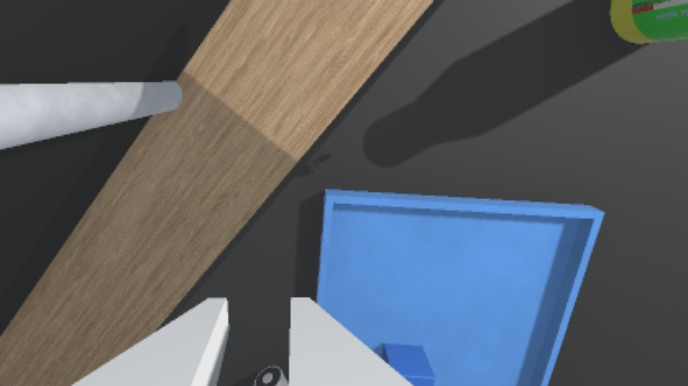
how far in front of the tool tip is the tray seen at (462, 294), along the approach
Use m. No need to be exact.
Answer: Something like 0.16 meters.
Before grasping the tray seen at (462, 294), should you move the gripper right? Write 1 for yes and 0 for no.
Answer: 1
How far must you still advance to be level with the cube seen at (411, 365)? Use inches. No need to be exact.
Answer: Around 5 inches to go.
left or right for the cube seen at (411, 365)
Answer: Hmm, right.
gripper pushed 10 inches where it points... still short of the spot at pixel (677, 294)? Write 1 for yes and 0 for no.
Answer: 0
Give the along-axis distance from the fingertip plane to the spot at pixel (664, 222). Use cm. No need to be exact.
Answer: 15 centimeters or so.
